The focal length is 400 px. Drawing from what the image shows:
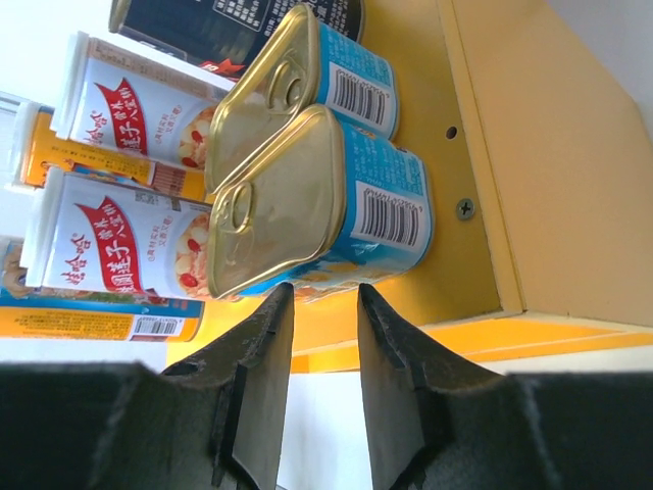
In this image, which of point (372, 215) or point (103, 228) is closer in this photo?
point (372, 215)

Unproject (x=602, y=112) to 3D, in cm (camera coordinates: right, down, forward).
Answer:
(19.8, -9.6, 28.7)

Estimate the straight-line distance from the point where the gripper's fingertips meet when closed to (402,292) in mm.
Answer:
31

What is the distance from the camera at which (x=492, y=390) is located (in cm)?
3.8

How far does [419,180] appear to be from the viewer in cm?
14.4

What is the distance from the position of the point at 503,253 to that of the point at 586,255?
70mm

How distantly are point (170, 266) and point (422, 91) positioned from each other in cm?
16.2

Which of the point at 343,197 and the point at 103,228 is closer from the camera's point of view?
the point at 343,197

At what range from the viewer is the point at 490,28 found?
0.194 metres

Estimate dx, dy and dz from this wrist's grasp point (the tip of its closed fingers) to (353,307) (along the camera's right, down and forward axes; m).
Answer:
(0.012, 0.011, 0.029)

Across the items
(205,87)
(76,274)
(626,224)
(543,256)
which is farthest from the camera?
(205,87)

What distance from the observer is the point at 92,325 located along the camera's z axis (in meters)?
0.279

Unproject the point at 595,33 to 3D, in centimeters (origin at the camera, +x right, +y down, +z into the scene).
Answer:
(30.4, -24.2, 45.1)

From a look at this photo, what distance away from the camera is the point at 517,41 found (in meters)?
0.213

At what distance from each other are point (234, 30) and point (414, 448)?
182 mm

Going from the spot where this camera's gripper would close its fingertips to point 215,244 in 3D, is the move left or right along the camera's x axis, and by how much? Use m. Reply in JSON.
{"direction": "left", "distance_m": 0.051}

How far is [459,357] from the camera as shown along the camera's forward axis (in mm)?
82

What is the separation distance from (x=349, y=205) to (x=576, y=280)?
0.106m

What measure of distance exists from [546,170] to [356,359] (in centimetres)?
27.9

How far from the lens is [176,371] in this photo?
7.2cm

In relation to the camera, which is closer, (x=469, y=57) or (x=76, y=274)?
(x=469, y=57)

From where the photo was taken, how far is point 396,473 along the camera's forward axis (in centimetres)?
7.7

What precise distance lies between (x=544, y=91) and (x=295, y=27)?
14.2cm

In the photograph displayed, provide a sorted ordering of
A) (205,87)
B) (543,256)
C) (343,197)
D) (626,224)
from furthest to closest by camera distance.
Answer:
(205,87) > (626,224) > (543,256) > (343,197)

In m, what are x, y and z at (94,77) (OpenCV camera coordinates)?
(-0.133, -0.095, 0.224)

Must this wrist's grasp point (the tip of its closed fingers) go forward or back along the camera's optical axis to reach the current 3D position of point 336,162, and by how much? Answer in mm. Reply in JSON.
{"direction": "back", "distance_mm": 29}

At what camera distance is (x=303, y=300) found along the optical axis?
0.658ft
